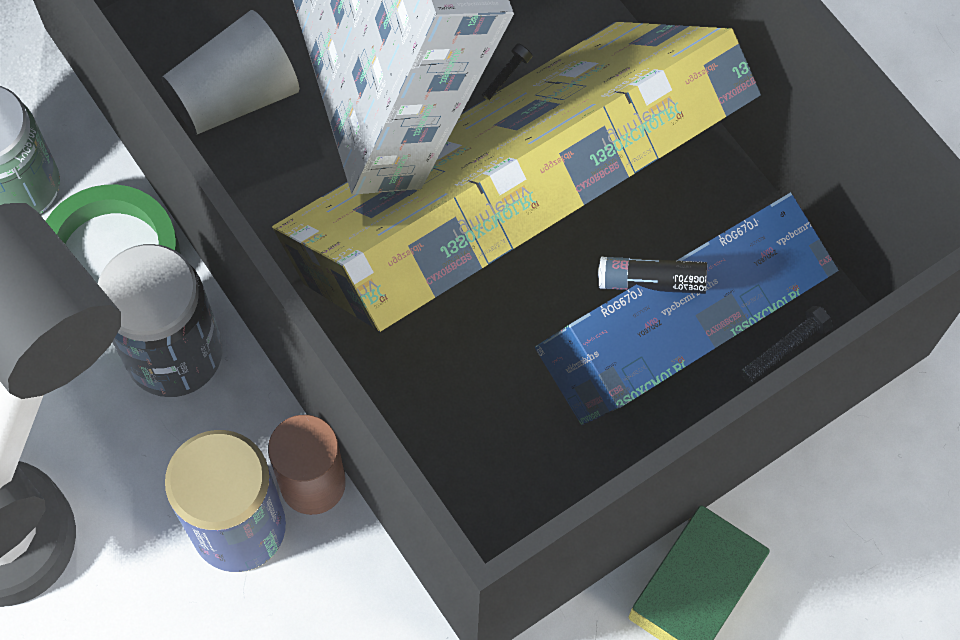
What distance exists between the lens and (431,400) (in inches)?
48.66

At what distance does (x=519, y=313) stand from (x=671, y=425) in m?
0.138

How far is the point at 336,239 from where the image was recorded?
114.3cm

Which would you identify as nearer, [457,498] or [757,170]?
[457,498]

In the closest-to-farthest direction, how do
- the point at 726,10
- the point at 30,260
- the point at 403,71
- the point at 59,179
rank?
the point at 30,260 → the point at 403,71 → the point at 726,10 → the point at 59,179

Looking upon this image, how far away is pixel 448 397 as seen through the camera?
1237 mm

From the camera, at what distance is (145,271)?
1.141 meters

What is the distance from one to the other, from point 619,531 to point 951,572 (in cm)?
27.1

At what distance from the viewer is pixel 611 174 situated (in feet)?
3.741

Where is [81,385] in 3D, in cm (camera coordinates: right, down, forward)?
(-28.7, 4.7, 124.0)

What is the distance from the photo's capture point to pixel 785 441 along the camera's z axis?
118.4cm

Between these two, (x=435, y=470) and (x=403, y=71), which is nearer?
(x=403, y=71)

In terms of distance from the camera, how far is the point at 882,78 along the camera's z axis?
3.577 ft

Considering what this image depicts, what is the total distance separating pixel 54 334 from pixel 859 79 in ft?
1.734

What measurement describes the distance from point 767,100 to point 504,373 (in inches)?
10.69

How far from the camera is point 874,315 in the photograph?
1030 mm

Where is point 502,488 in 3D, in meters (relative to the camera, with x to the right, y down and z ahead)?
(0.016, 0.119, 1.212)

